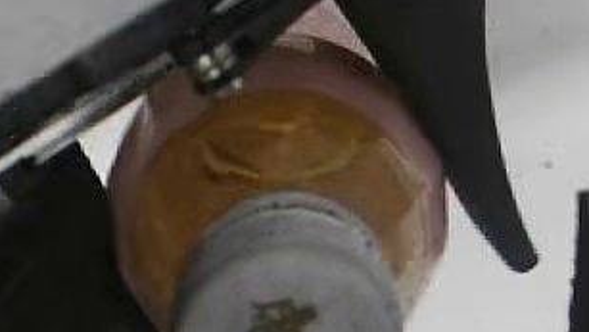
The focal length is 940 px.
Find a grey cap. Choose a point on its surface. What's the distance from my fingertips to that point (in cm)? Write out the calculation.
Where the fingertips would meet: pixel (347, 270), depth: about 12.1 cm
Grey cap: pixel (288, 309), depth: about 11.8 cm
Forward = object depth - fingertip depth = 11.8 - 12.1 = -0.3 cm
Right of the fingertips: about -0.7 cm
Down from the fingertips: about 0.4 cm
Straight-line distance = sqrt(forward^2 + right^2 + down^2) = sqrt((-0.3)^2 + (-0.7)^2 + 0.4^2) = 0.9 cm
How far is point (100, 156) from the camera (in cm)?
32.9
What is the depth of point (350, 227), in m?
0.13
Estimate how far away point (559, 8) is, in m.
0.34
